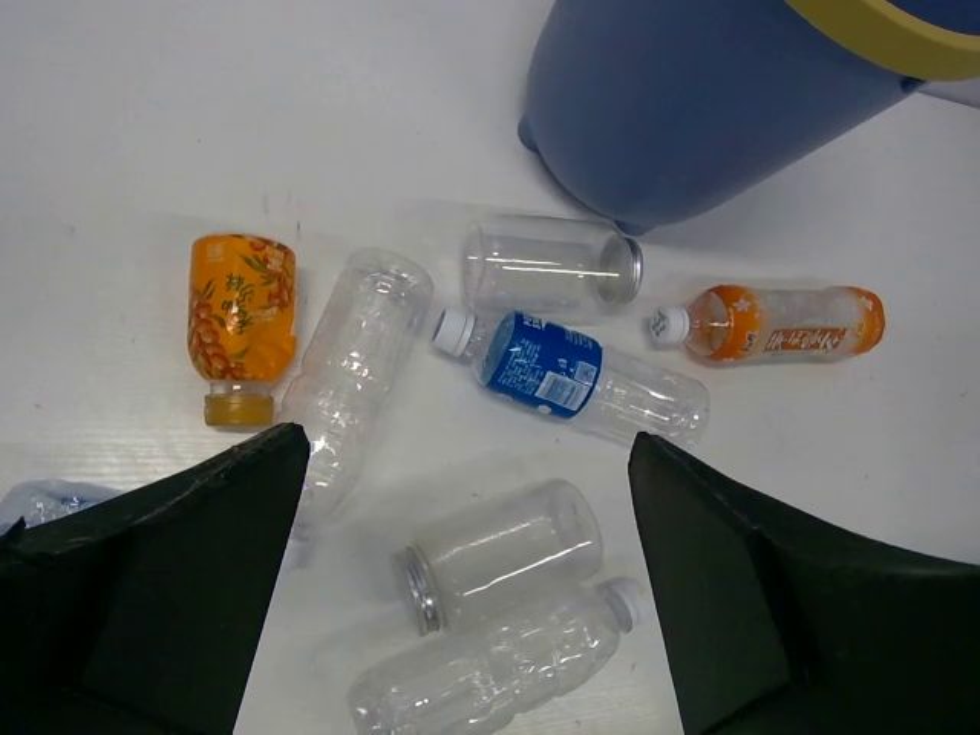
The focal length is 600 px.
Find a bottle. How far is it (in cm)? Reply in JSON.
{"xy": [553, 368], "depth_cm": 40.7}
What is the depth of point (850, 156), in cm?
64.1
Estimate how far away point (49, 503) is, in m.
0.304
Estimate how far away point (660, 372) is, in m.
0.442
